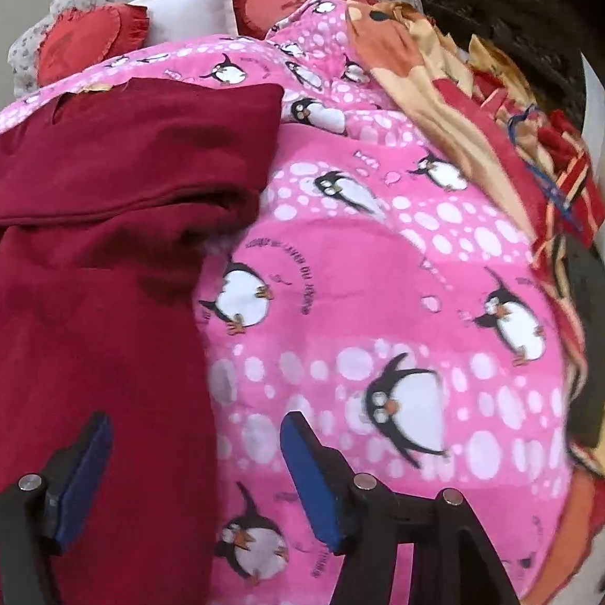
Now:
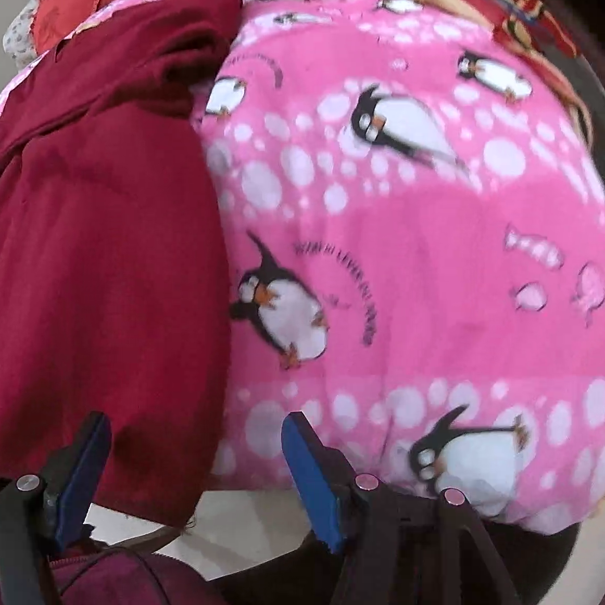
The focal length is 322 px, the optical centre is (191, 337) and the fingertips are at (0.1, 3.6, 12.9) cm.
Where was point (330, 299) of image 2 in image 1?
[295, 542]
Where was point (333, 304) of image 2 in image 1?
[296, 548]
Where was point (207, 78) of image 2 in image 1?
[223, 236]
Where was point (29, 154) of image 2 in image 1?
[6, 250]
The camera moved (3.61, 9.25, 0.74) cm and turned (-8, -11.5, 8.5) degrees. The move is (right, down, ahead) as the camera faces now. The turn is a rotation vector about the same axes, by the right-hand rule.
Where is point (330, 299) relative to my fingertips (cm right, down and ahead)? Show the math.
In image 1: (295, 542)
Lens distortion: too large to triangulate
Depth by eye ≈ 12.6 cm
Right of the camera ≈ 5.9 cm
Down from the camera ≈ -1.6 cm
From the fingertips = (right, down, depth) − fingertips = (5.9, -1.6, 12.6) − (0.1, 3.6, 12.9) = (5.8, -5.2, -0.3) cm
Between the fingers? no
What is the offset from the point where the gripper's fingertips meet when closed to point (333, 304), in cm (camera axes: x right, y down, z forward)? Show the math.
In image 1: (296, 548)
Lens distortion: too large to triangulate
Depth by eye ≈ 12.5 cm
Right of the camera ≈ 6.0 cm
Down from the camera ≈ -1.4 cm
From the fingertips = (right, down, depth) − fingertips = (6.0, -1.4, 12.5) − (0.1, 3.6, 12.9) = (5.9, -5.0, -0.4) cm
Between the fingers? no
